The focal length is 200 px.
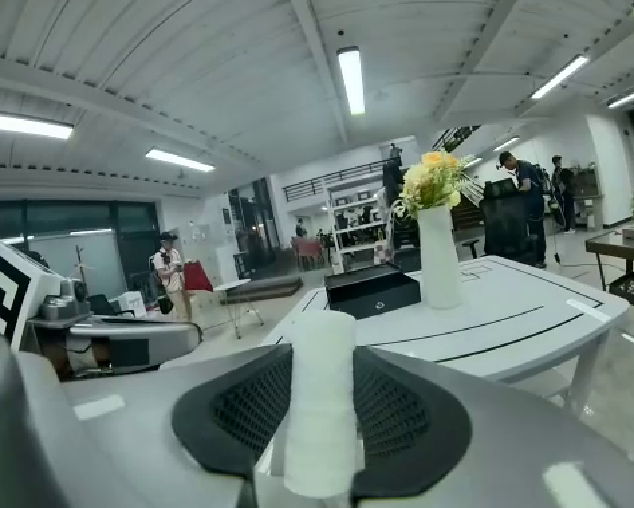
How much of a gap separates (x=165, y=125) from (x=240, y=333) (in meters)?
2.906

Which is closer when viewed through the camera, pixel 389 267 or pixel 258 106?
pixel 389 267

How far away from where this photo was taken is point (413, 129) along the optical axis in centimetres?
344.9

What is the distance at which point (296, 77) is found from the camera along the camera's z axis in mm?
1912

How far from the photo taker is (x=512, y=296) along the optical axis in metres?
0.341

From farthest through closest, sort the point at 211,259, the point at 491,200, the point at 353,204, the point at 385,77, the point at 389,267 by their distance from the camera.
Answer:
the point at 211,259 → the point at 353,204 → the point at 385,77 → the point at 491,200 → the point at 389,267

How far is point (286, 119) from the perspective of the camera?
2808mm

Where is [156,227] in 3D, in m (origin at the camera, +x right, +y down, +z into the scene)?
(-3.606, -0.590, 3.856)

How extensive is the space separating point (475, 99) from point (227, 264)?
641.6 cm

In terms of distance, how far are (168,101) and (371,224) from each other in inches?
135.13

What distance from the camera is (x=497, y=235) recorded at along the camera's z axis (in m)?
1.568

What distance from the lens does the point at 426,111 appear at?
3.073 meters

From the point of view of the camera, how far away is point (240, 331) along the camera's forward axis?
2624mm

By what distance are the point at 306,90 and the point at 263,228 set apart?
3.208 meters

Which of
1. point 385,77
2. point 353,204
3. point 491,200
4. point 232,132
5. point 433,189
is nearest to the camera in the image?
point 433,189

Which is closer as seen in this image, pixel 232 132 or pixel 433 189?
pixel 433 189

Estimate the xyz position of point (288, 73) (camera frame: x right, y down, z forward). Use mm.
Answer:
(-338, -2045, 1820)

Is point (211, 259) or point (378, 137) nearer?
point (378, 137)

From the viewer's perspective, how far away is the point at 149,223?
12.245 feet

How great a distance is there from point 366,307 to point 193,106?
2.909 metres

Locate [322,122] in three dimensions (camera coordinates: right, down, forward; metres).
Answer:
(0.077, -2.254, 3.100)

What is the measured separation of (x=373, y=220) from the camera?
11.516ft

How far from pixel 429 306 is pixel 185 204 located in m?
5.396
